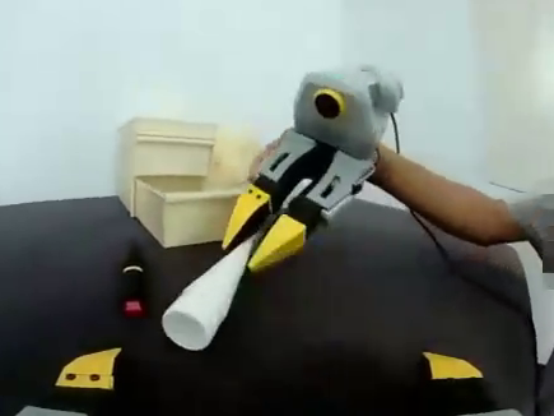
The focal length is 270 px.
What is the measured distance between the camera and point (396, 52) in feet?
2.38

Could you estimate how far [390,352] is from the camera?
136mm

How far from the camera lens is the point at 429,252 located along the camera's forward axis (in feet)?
1.25

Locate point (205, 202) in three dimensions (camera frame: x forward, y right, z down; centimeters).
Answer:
(28.2, -7.6, -0.7)

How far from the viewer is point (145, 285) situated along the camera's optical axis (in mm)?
178

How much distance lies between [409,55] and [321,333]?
0.89m

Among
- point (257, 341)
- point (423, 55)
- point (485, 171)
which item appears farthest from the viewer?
point (423, 55)

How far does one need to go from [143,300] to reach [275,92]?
709mm

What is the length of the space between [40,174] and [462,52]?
1.11 meters

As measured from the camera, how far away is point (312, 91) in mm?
200

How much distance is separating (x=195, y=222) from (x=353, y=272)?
0.17m

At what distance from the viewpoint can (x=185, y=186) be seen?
40.9 centimetres

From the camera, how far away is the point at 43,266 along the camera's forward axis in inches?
6.59

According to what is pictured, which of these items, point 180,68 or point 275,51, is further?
point 275,51

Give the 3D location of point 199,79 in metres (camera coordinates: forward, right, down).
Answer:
(0.574, -0.180, -0.310)

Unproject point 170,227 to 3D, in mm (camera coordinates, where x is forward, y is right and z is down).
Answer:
(261, -110, 19)

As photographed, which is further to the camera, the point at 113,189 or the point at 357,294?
the point at 113,189

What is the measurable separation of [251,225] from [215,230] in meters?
0.10

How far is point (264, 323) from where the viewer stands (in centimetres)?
15.7

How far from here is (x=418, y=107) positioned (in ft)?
2.33

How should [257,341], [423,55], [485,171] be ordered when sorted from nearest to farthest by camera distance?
[257,341] → [485,171] → [423,55]

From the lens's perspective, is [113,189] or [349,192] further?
[113,189]
